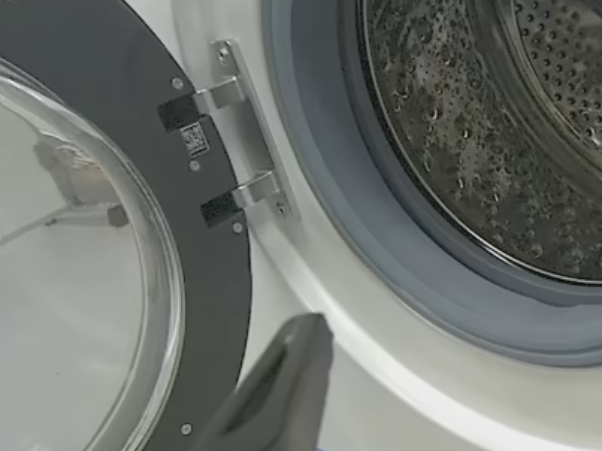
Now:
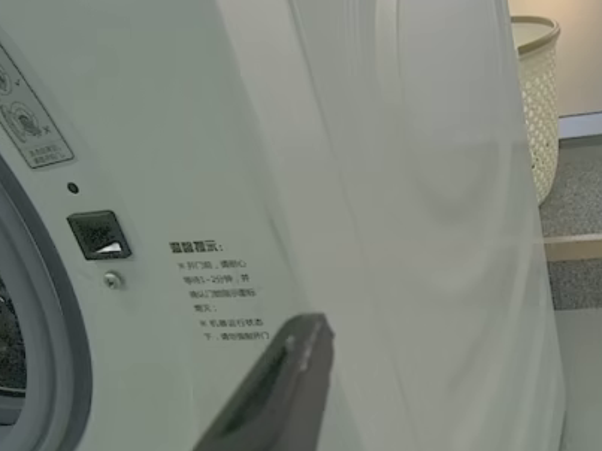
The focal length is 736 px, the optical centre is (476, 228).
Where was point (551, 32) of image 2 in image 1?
out of view
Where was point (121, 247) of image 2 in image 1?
out of view
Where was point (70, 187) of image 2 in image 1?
out of view
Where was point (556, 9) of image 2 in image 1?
out of view
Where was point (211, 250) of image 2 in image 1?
out of view
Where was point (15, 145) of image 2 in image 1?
out of view
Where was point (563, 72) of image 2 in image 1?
out of view
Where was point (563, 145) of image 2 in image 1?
out of view
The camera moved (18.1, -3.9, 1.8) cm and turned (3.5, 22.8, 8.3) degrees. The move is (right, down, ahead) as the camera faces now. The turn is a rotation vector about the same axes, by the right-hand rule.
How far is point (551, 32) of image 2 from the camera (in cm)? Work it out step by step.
In image 1: out of view, so can't triangulate
Estimated depth ≈ 98.5 cm
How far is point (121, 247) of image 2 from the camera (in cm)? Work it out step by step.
In image 1: out of view, so can't triangulate
Estimated depth ≈ 31.8 cm
